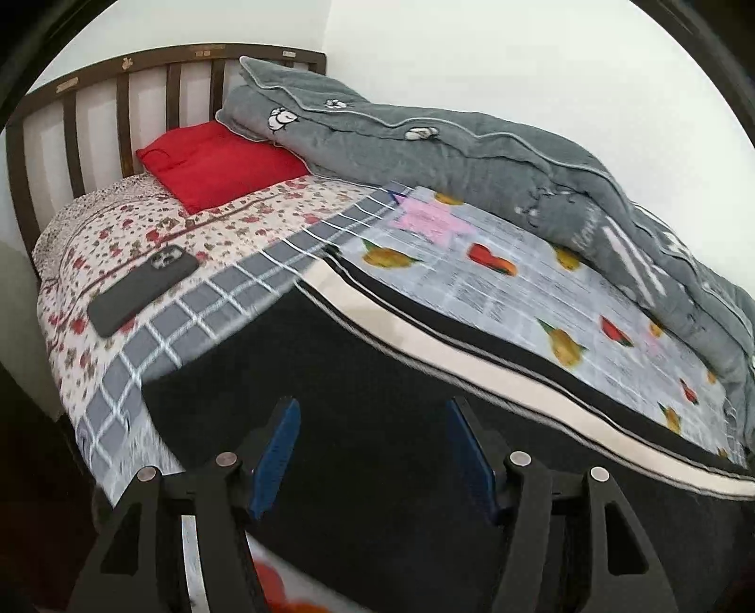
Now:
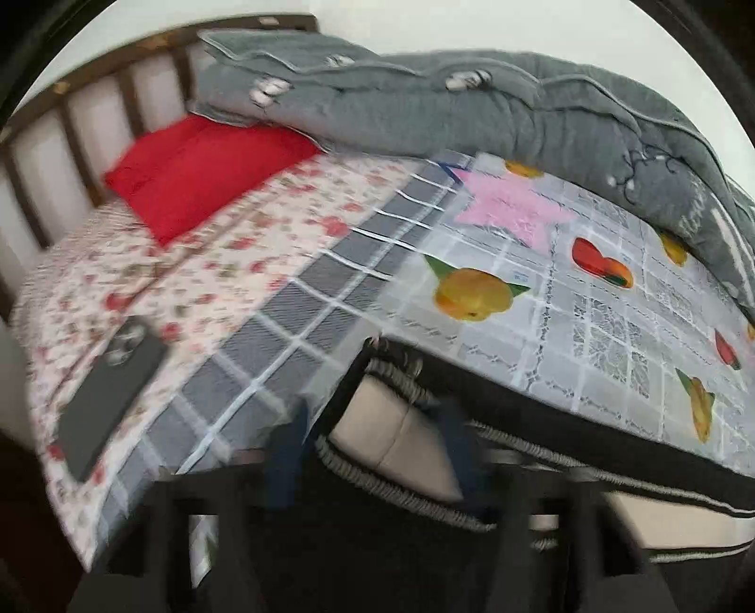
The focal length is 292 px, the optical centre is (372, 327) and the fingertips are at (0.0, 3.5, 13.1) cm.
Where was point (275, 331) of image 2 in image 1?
[271, 260]
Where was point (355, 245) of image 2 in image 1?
[322, 229]
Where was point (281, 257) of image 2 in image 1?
[275, 229]
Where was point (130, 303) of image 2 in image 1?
[166, 239]
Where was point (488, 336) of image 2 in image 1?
[388, 274]
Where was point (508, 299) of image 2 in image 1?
[407, 263]
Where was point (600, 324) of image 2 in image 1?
[470, 283]
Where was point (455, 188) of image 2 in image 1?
[394, 207]
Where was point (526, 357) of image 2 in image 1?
[409, 286]
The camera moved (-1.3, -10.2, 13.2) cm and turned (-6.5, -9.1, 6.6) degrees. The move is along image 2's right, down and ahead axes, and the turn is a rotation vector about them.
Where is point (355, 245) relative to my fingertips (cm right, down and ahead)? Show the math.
Same point in image 1: (322, 229)
Lens distortion: too large to triangulate
Depth by eye ≈ 23.3 cm
Right of the camera ≈ -1.4 cm
Down from the camera ≈ -6.8 cm
Offset = (right, down, depth) − fingertips = (-1.4, -6.8, 23.3) − (0.0, 3.5, 13.1) = (-1.4, -10.3, 10.2) cm
Would closing now pinch that exact spot? no
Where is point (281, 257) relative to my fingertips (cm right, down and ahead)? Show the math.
Same point in image 1: (275, 229)
Lens distortion: too large to triangulate
Depth by eye ≈ 22.9 cm
Right of the camera ≈ -7.6 cm
Down from the camera ≈ -5.8 cm
Offset = (right, down, depth) − fingertips = (-7.6, -5.8, 22.9) − (0.0, 3.5, 13.1) = (-7.6, -9.3, 9.8) cm
Would closing now pinch that exact spot? no
